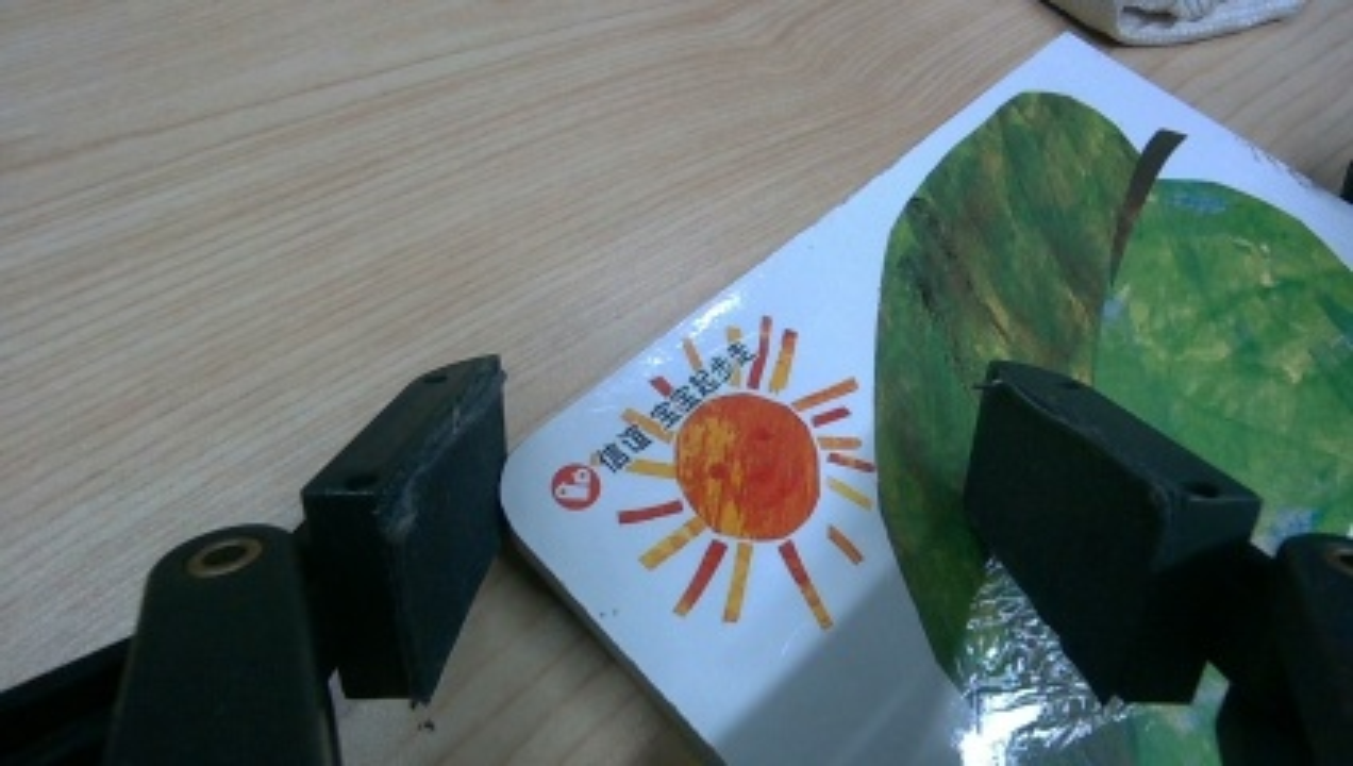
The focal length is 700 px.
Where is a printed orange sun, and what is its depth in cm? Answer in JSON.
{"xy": [754, 467], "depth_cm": 10.3}
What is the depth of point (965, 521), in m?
0.090
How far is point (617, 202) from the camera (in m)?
0.140
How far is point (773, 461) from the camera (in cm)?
10.4
